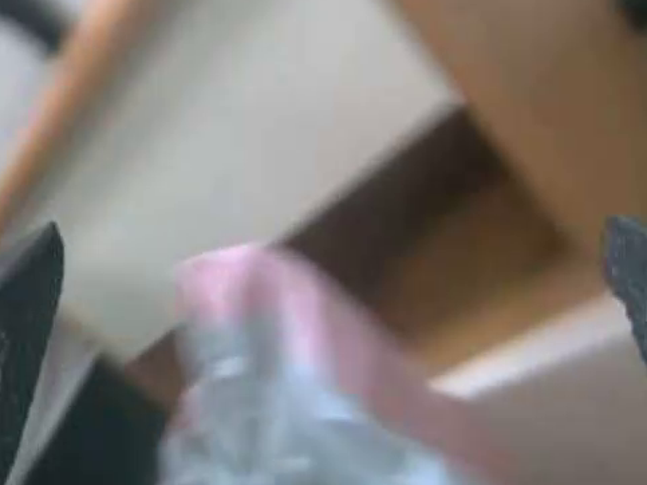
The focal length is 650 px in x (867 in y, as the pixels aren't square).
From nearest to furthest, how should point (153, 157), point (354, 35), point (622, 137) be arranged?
point (354, 35) < point (153, 157) < point (622, 137)

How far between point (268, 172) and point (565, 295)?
273mm

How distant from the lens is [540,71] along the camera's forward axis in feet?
1.43

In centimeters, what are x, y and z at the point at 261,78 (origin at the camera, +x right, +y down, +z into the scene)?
(-3.8, -7.3, 38.3)

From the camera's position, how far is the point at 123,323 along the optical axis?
1.818 ft

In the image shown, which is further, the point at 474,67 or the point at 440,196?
the point at 440,196

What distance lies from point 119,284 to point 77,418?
16.8cm

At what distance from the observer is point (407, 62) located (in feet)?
1.19

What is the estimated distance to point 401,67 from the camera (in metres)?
0.36

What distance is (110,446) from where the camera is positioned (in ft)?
2.16

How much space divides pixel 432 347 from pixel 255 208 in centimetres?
26.0

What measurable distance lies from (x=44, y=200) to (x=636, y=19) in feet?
1.92

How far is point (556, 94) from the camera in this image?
0.45m

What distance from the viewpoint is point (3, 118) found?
0.65m

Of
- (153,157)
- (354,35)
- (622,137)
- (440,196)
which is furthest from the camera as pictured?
(440,196)

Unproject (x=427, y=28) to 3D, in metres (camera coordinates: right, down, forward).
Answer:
(0.054, -0.085, 0.349)

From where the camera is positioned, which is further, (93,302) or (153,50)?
(93,302)

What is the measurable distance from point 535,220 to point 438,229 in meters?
0.12

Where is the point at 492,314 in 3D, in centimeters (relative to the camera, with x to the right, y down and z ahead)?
(15.1, 4.9, 60.2)

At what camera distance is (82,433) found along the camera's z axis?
0.63 m

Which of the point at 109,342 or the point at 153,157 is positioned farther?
the point at 109,342

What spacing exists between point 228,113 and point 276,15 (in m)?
0.07

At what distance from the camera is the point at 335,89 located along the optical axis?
1.245 feet
